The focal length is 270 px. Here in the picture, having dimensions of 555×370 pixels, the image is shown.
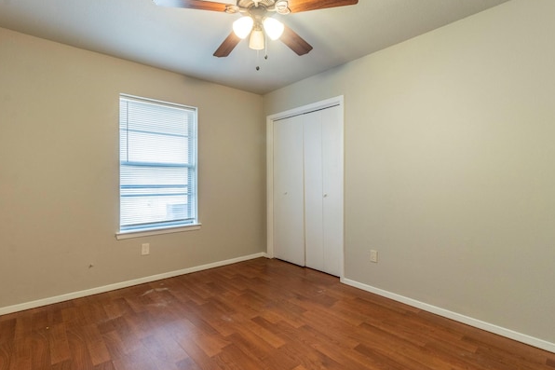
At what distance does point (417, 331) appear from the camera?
2.10m

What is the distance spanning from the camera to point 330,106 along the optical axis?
3288 mm

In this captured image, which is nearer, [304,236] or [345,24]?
[345,24]

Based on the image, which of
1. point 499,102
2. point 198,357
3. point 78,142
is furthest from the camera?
point 78,142

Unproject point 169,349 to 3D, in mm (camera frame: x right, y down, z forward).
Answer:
(-744, 1122, 1840)

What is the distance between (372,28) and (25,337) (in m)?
3.61

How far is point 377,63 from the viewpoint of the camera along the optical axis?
2.79 m

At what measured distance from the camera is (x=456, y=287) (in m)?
2.29

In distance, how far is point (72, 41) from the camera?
2482mm

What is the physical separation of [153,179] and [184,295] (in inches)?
53.4

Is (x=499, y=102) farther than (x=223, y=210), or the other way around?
(x=223, y=210)

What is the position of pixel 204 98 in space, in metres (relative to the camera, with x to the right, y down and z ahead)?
(-0.94, -1.11, 3.51)

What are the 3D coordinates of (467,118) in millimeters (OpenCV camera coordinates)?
(1517, -526, 2244)

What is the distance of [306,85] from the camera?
3.49 m

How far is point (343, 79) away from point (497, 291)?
2385mm

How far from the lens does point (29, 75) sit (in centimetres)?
238

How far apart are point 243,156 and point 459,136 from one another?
2.56 m

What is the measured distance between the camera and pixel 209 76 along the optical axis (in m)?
3.37

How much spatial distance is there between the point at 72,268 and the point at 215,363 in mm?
1853

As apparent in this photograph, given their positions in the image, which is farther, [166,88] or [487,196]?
[166,88]

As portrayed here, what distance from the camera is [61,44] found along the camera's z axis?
2523 millimetres

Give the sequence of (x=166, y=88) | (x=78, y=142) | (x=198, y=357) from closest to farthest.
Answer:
1. (x=198, y=357)
2. (x=78, y=142)
3. (x=166, y=88)

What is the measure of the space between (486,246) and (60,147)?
12.3ft
